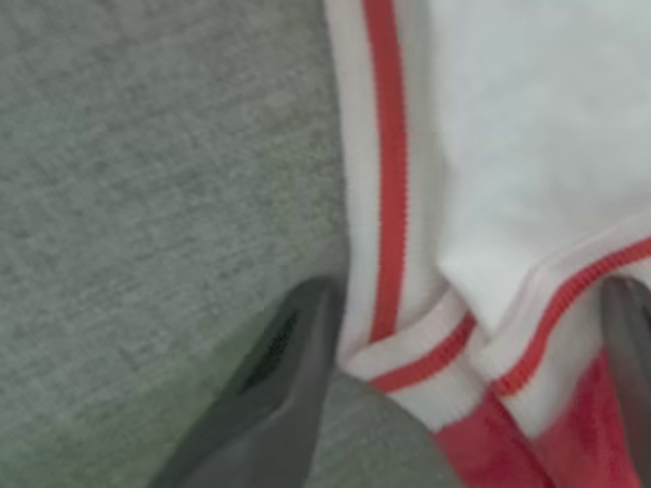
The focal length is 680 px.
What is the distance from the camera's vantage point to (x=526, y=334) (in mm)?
91

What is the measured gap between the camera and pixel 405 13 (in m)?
0.08

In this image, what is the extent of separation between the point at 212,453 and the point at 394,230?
34 millimetres

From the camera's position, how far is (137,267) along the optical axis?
0.09 m

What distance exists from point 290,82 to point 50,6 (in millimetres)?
26

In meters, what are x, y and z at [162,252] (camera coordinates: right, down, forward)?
(-0.019, 0.001, 0.084)

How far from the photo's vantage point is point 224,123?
0.263ft

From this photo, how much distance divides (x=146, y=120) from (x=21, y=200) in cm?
1.7

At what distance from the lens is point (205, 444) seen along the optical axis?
75 mm

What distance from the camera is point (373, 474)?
9.7 cm

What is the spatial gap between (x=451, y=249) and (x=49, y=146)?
0.159 feet

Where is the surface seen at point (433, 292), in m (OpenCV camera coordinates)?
(0.015, 0.007, 0.091)

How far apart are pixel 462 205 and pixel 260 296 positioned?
28 mm

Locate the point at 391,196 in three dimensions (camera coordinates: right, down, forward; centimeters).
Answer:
(0.8, -0.6, 8.4)

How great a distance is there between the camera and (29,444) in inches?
3.61

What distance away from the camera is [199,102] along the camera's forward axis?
0.08 meters

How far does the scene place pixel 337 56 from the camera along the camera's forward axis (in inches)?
3.08
